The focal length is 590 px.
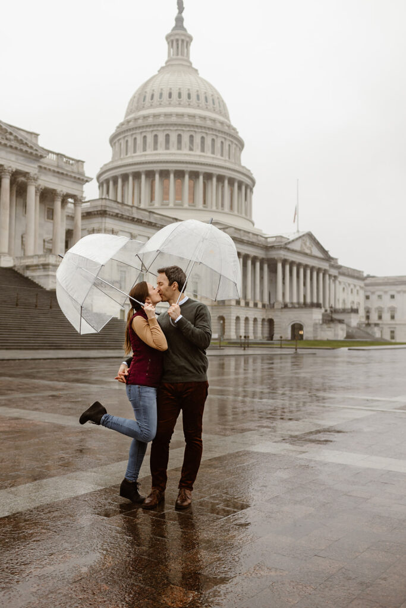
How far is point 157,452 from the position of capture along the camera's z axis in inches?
225

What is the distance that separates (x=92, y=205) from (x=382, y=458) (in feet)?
210

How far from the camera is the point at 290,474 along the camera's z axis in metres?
6.88

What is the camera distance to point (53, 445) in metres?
8.34

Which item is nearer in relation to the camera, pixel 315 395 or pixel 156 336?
pixel 156 336

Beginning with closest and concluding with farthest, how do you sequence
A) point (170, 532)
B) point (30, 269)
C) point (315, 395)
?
1. point (170, 532)
2. point (315, 395)
3. point (30, 269)

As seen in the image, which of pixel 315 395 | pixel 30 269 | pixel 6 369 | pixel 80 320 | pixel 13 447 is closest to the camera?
pixel 80 320

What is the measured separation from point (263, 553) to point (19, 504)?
2.46 metres

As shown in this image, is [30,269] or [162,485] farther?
[30,269]

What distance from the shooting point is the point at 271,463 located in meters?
7.46

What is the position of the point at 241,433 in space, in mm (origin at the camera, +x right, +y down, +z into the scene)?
(612, 2090, 9516)

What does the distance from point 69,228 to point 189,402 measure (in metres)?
62.8

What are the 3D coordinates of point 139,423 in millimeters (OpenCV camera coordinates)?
(-608, 1144, 5648)

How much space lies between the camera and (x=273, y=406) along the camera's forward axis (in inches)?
511

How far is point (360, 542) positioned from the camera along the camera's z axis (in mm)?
4699

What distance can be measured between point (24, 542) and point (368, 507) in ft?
10.3

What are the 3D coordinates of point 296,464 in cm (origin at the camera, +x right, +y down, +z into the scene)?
(118, 201, 743)

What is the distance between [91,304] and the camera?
632 centimetres

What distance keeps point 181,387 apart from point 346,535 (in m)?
1.92

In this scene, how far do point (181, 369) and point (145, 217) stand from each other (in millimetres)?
70096

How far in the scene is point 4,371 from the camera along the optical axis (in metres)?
20.4

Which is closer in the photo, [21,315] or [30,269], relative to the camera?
[21,315]

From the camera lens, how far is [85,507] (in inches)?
217
